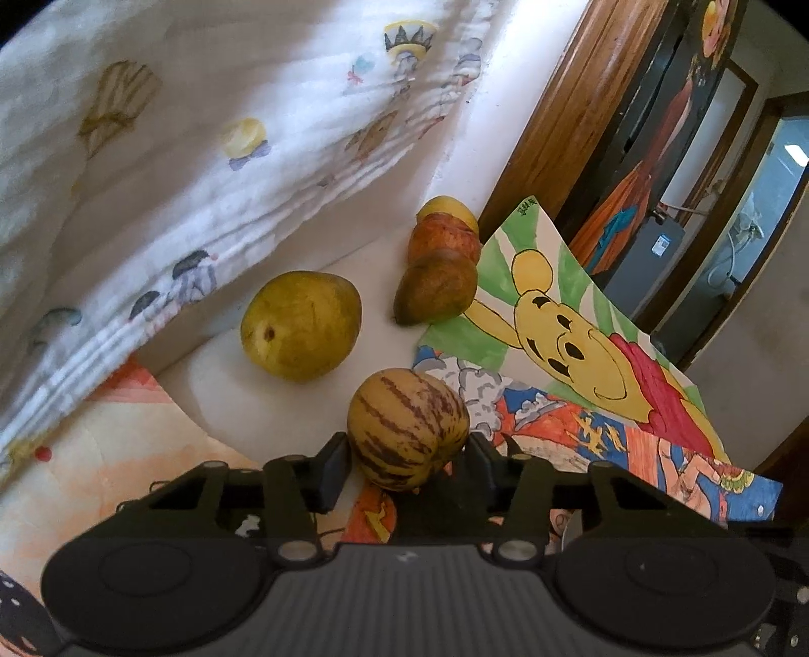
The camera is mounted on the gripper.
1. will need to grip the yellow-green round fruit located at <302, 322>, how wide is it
2.1 inches
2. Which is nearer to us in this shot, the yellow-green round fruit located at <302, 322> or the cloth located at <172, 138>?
the cloth
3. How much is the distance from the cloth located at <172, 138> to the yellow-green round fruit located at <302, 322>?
3.8 inches
